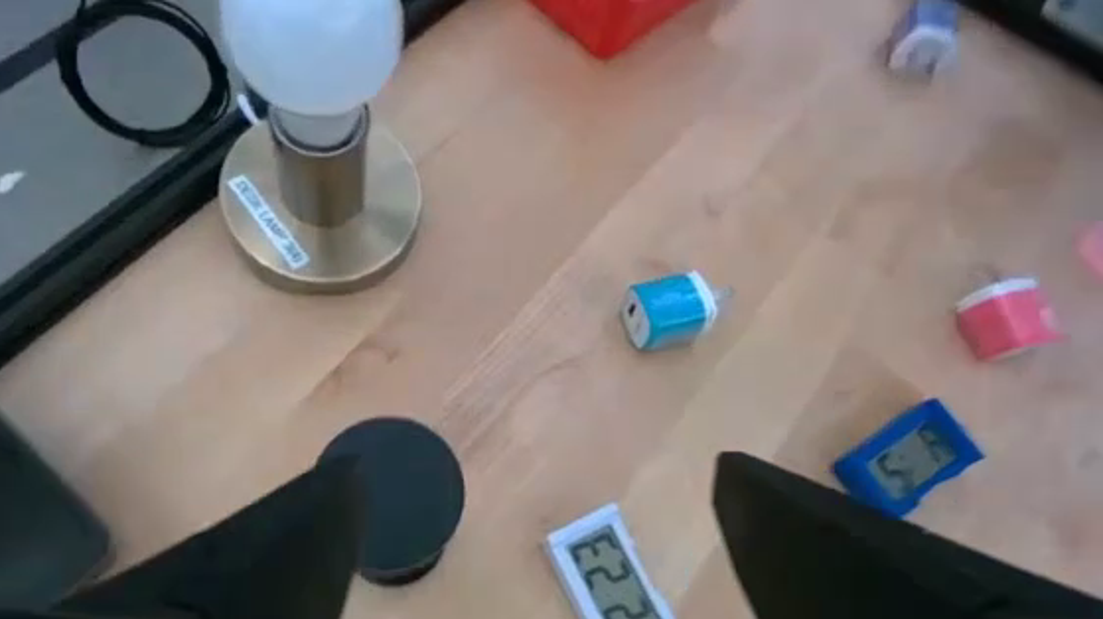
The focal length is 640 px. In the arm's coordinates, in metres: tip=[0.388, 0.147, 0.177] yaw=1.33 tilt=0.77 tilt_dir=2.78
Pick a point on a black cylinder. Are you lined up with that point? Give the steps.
Black cylinder: pixel (391, 501)
Where the gripper would land if lowered straight down: (453, 573)
Gap right in the picture ≈ -0.026 m
Gap up in the picture ≈ 0.010 m
Picture right, in the arm's axes = (cos(yaw), sin(yaw)) = (cos(1.33), sin(1.33)) = (0.238, 0.971)
Picture up, in the arm's axes = (-sin(yaw), cos(yaw)) = (-0.971, 0.238)
Move = gap right · picture right + gap up · picture up = -0.026 · (0.238, 0.971) + 0.010 · (-0.971, 0.238) = (-0.016, -0.023) m
Target = tip + move = (0.388, 0.147) + (-0.016, -0.023) = (0.372, 0.124) m
Distance to move = √((-0.016)² + (-0.023)²) = 0.028 m
Lined up (within 0.02 m)? 0.028 ≥ 0.02, so no
